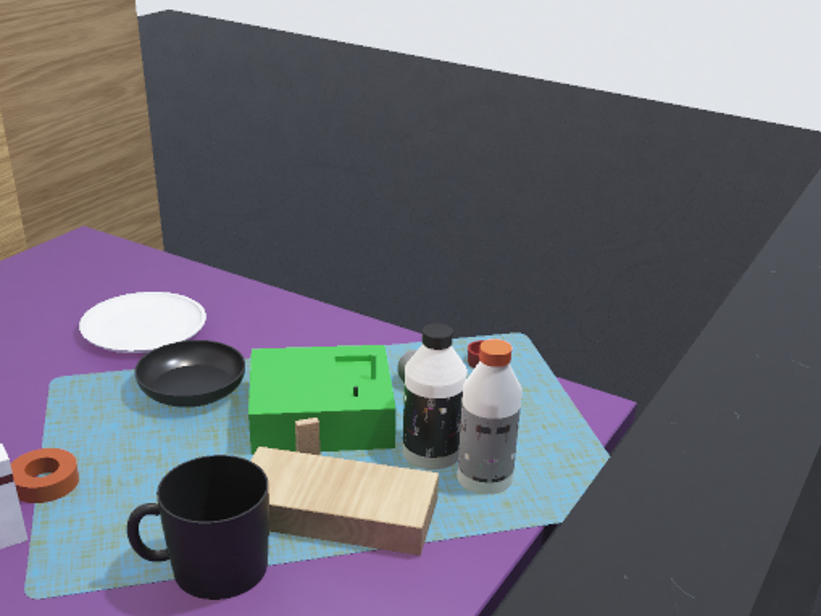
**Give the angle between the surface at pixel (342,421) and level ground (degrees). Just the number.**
90

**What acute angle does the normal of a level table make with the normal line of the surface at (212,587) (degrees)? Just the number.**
85

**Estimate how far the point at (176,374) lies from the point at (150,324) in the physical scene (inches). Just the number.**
5.5

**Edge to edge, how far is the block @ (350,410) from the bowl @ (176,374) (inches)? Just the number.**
0.3

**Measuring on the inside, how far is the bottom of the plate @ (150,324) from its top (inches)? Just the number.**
0.5

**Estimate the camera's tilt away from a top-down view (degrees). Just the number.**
62

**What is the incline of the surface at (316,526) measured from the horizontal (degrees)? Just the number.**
90

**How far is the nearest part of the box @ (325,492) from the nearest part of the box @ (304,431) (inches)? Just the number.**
0.6

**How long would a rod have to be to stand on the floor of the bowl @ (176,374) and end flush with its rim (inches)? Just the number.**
0.9

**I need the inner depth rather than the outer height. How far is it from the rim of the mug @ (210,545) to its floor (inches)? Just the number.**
3.4

